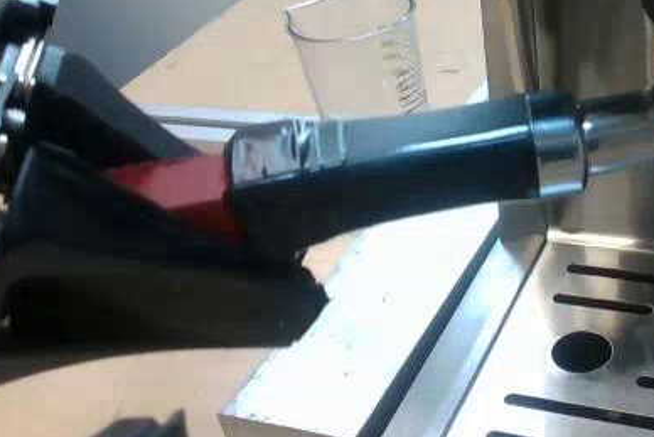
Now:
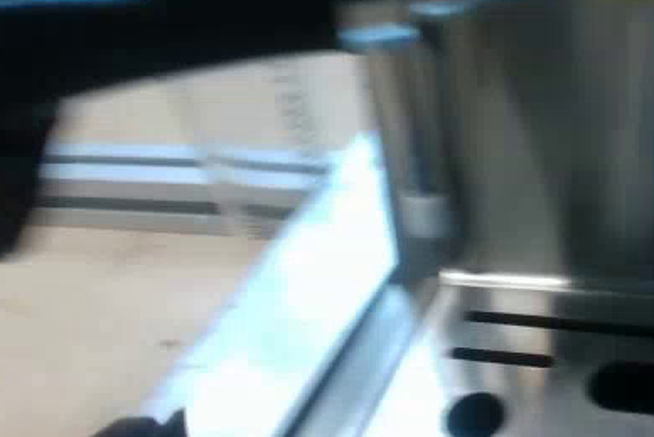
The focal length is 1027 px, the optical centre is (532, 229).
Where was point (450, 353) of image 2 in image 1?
[559, 299]
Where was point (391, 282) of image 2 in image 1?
[501, 238]
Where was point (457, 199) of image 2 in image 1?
hidden
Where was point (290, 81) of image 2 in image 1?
[414, 58]
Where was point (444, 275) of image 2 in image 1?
[550, 234]
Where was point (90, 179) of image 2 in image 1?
[210, 140]
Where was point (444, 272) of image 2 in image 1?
[550, 231]
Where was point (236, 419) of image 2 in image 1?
[371, 344]
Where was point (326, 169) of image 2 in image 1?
hidden
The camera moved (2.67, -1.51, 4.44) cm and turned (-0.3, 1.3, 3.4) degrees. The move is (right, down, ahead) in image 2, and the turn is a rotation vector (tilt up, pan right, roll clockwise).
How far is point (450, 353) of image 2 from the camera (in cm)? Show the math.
In image 1: (559, 299)
Lens distortion: small
With the camera's turn undone = (559, 299) rotated by (0.3, -1.3, -3.4) degrees = (540, 293)
Parallax in x = 540 - 450 = 90 px
Pixels from centre = 540 - 532 = 8 px
Depth = (focal length * move right - pixels from centre * move ahead) / parallax = (1027 * 2.67 - 8 * 4.44) / 90 = (2742.09 - 35.52) / 90 = 2706.57 / 90 = 30.1 cm
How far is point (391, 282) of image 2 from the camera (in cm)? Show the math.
In image 1: (501, 238)
Lens distortion: small
With the camera's turn undone = (501, 238) rotated by (0.3, -1.3, -3.4) degrees = (478, 235)
Parallax in x = 478 - 391 = 87 px
Pixels from centre = 478 - 532 = -54 px
Depth = (focal length * move right - pixels from centre * move ahead) / parallax = (1027 * 2.67 - (-54) * 4.44) / 87 = (2742.09 - (-239.76)) / 87 = 2981.85 / 87 = 34.3 cm
